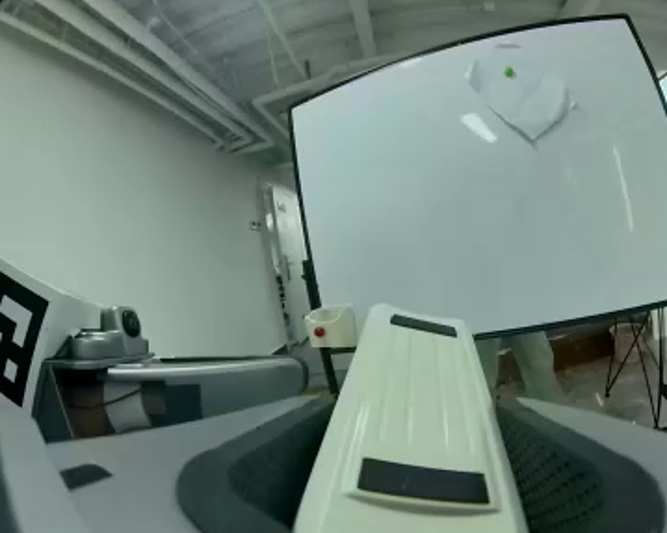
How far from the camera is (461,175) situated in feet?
2.296

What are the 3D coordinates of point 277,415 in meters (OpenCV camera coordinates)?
(-0.021, 0.050, 0.093)

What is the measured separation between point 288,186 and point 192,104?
2.186 m

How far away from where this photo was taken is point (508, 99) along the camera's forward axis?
23.92 inches

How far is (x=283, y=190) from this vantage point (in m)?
3.887

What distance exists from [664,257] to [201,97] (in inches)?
111.37

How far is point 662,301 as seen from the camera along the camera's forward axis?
42.2 centimetres

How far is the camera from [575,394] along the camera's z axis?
1.300 m

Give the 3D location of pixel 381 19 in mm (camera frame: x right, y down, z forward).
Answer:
(249, -1884, 1717)

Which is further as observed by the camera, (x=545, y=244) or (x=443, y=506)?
(x=545, y=244)

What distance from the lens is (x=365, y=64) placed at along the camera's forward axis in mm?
1922

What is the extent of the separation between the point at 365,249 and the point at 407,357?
77.8cm

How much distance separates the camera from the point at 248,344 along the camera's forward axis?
2868 millimetres

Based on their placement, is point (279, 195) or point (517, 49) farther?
point (279, 195)

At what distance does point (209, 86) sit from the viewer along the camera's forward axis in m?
1.968

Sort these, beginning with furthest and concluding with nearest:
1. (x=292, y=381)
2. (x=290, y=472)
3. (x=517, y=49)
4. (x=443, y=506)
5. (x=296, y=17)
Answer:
(x=296, y=17) → (x=517, y=49) → (x=292, y=381) → (x=290, y=472) → (x=443, y=506)

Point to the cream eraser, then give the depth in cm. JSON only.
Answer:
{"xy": [415, 433], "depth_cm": 7.8}

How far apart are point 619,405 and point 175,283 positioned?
10.311ft

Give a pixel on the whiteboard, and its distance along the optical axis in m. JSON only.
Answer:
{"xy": [496, 184], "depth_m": 0.651}
